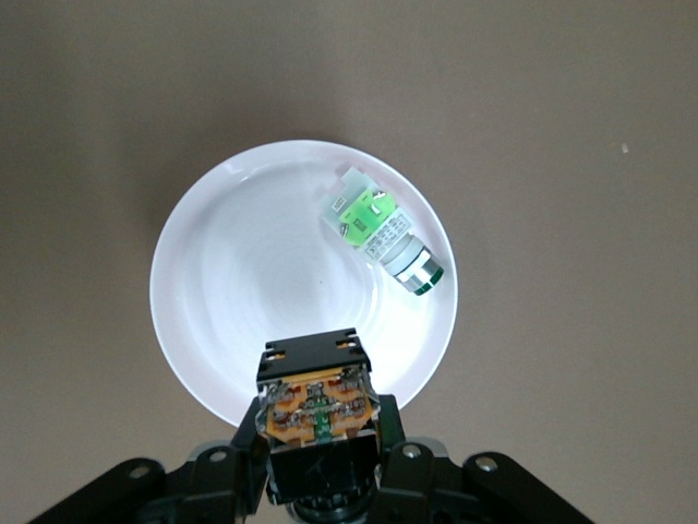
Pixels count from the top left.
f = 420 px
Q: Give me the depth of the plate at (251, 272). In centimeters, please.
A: 26.6 cm
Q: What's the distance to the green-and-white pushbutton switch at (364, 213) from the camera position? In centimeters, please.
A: 23.8 cm
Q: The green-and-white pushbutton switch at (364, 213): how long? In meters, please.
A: 0.077 m
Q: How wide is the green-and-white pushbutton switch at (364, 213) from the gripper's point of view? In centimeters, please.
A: 3.4 cm
